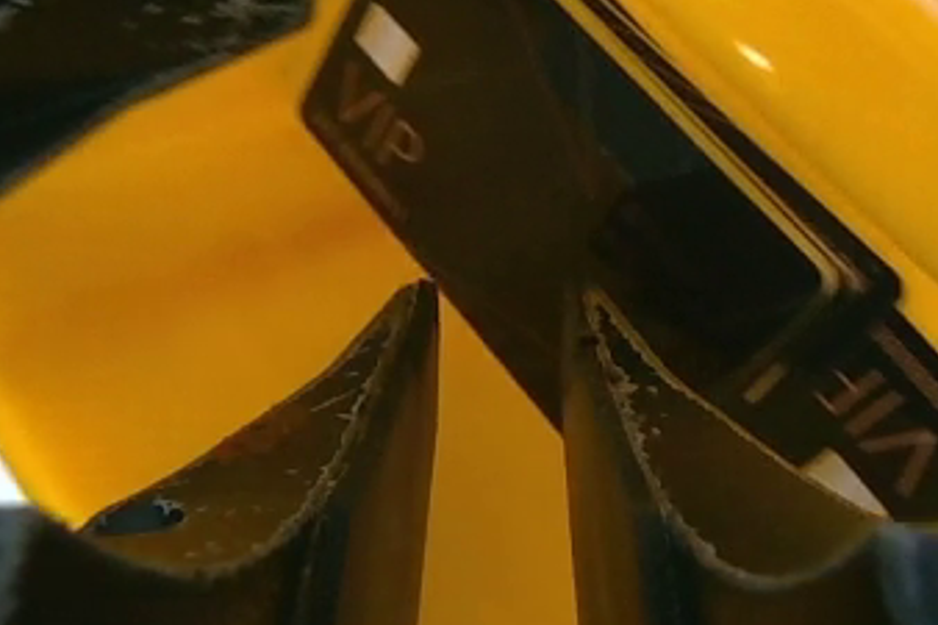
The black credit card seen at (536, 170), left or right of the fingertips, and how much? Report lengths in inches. My estimate is 0.2 in to the right.
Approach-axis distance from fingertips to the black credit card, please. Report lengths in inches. Still 0.5 in.
